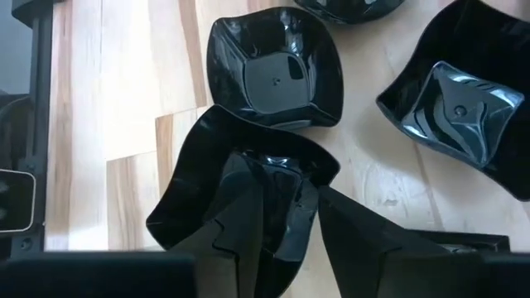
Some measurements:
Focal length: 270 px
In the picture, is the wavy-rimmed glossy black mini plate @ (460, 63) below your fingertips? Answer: no
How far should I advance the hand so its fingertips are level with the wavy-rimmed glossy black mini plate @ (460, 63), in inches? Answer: roughly 2.9 inches
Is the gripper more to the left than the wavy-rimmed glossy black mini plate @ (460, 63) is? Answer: yes
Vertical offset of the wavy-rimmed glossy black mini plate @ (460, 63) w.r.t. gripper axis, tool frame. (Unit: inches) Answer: up: 1.9 inches
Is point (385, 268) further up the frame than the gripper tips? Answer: no
